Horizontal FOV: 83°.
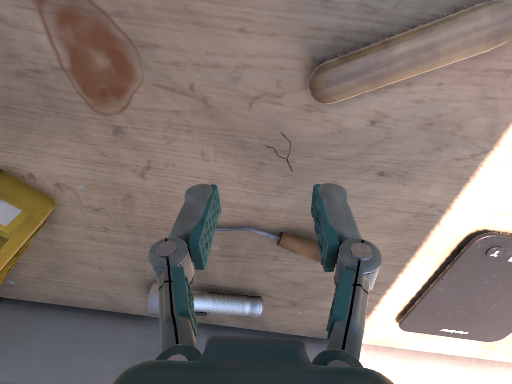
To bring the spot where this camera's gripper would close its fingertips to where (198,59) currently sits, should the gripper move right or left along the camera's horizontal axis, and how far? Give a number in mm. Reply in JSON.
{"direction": "left", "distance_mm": 52}

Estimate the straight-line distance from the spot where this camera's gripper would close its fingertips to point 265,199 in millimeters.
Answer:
211

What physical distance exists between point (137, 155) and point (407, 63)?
256 millimetres

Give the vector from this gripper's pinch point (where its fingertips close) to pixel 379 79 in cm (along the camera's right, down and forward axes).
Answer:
(8.6, -9.0, 9.2)

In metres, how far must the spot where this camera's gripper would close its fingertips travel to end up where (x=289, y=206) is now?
0.219

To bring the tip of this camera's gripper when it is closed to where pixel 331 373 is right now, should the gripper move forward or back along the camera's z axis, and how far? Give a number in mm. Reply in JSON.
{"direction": "back", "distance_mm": 66}

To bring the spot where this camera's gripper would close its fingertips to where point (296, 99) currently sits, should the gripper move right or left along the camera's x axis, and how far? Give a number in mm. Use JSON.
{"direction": "right", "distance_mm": 33}

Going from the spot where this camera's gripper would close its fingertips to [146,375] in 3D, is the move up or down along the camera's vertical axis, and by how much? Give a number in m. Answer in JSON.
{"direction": "down", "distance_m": 0.026}

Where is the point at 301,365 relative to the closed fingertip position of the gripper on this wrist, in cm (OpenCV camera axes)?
(0.5, 2.6, -6.3)

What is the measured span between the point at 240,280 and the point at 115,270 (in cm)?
18.4

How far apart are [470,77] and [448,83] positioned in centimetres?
1.7

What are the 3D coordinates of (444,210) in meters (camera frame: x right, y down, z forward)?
(0.213, 0.021, 0.328)

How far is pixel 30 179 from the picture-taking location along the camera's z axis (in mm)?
331

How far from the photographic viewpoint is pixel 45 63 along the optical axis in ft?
0.826

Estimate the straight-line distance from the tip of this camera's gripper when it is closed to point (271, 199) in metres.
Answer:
0.211

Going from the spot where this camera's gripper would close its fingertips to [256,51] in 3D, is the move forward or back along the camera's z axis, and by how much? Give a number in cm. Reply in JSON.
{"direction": "forward", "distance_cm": 11.7}

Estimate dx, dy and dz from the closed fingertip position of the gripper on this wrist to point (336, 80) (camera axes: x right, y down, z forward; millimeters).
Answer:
(56, -90, 94)

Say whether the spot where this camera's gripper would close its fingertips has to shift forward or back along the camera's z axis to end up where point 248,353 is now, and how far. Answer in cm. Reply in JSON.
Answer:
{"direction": "back", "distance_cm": 6.0}

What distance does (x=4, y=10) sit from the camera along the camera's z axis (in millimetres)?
229

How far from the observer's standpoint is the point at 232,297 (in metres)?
0.429
